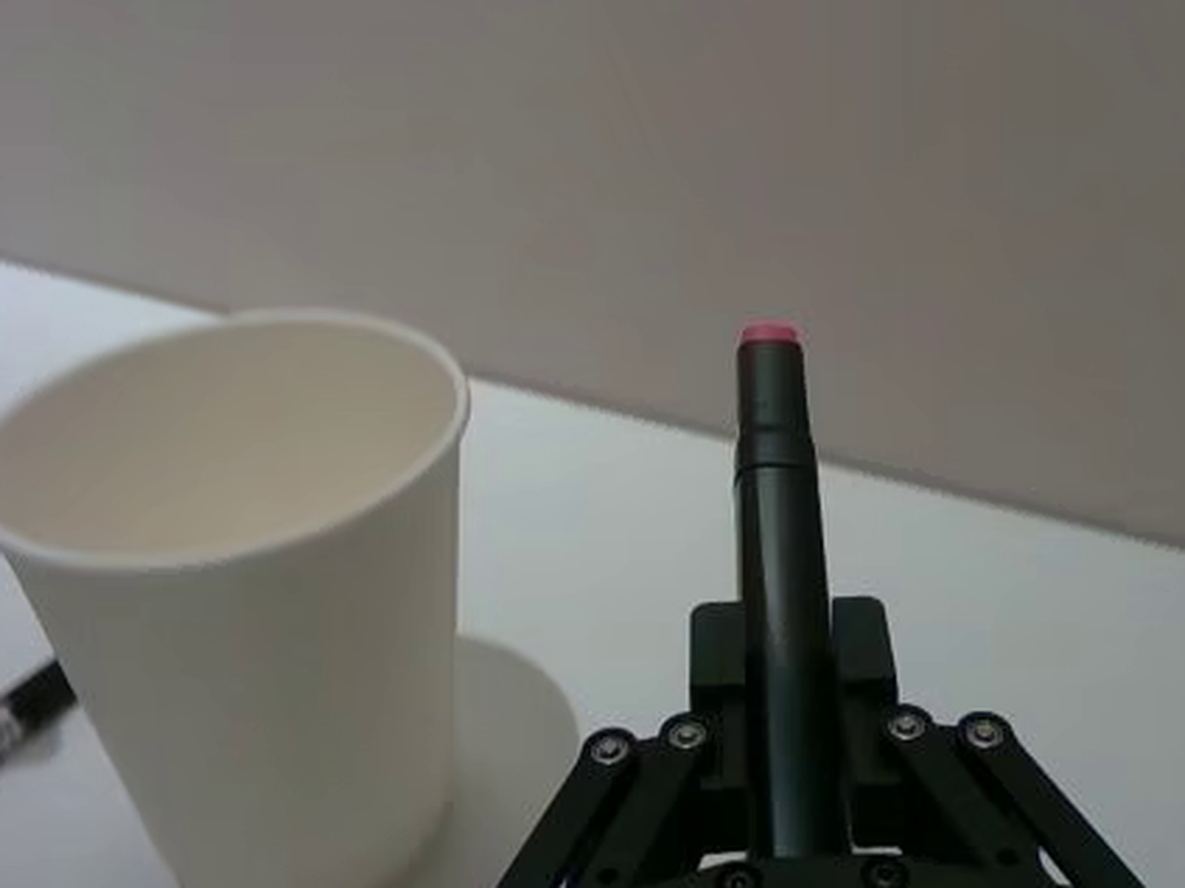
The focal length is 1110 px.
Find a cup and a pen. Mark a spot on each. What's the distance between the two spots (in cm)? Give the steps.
Cup: at (217, 505), depth ≈ 25.8 cm
Pen: at (43, 698), depth ≈ 28.5 cm
Gap across the image ≈ 8.1 cm
Depth gap = 28.5 − 25.8 = 2.7 cm
Straight-line distance = √(gap across the image² + depth gap²) = √(8.1² + 2.7²) = 8.5 cm
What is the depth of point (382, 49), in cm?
39.6
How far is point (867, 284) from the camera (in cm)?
36.7
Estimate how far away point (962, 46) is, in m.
0.320
